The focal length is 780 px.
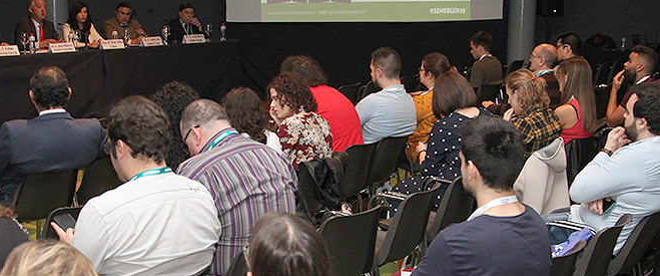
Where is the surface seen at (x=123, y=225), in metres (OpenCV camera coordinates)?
(-0.64, 0.27, 2.39)

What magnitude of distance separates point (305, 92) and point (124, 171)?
1807 millimetres

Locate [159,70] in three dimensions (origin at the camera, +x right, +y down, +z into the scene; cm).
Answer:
(-190, -75, 855)

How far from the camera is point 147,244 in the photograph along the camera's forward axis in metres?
2.43

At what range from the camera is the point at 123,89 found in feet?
27.1

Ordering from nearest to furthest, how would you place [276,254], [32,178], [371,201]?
[276,254] → [32,178] → [371,201]

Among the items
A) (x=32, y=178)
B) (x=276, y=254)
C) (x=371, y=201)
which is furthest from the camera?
(x=371, y=201)

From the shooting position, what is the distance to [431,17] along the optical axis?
1020 cm

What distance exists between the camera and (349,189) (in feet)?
15.7

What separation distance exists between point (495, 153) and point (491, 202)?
158mm

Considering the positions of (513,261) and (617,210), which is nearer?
(513,261)

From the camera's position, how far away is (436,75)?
5784mm

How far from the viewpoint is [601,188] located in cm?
350

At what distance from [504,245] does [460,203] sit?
58.2 inches

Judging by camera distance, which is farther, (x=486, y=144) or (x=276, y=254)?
(x=486, y=144)

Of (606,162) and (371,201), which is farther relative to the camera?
(371,201)

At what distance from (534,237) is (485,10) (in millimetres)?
8392

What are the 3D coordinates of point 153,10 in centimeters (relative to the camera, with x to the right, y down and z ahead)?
(-267, -193, 1157)

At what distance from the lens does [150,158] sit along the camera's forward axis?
2651mm

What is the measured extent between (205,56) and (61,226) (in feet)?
21.3

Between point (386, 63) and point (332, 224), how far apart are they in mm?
2349

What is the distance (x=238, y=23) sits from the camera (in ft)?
36.9

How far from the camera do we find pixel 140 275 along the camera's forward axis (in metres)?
2.46
